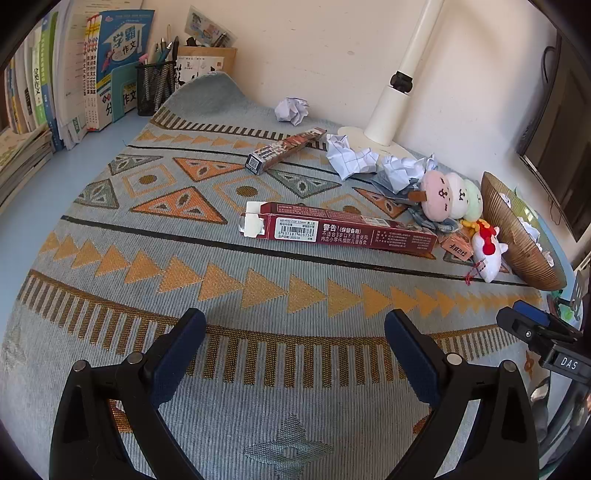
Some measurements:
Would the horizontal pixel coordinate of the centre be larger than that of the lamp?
no
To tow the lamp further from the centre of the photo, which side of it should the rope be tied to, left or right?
right
